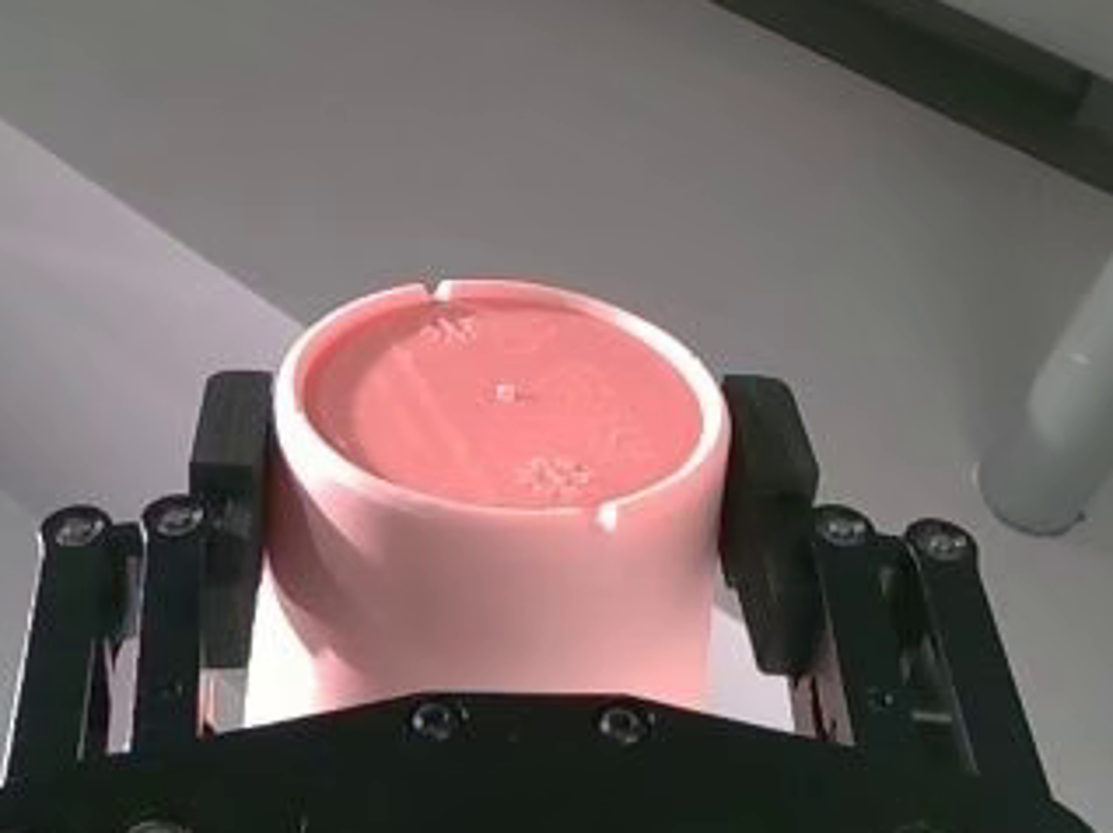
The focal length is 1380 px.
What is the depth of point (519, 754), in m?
0.115
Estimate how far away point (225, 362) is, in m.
0.758
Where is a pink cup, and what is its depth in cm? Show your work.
Pixel: (498, 446)
Edge pixels: (273, 490), (715, 529)
Span in the image = √((715 - 273)² + (529 - 490)²) = 444 px
Physical span ≈ 5.1 cm
Distance from the camera = focal length × physical span / span in the image = 1380 × 5.1 / 444 = 15.9 cm
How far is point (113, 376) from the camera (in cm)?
88.8
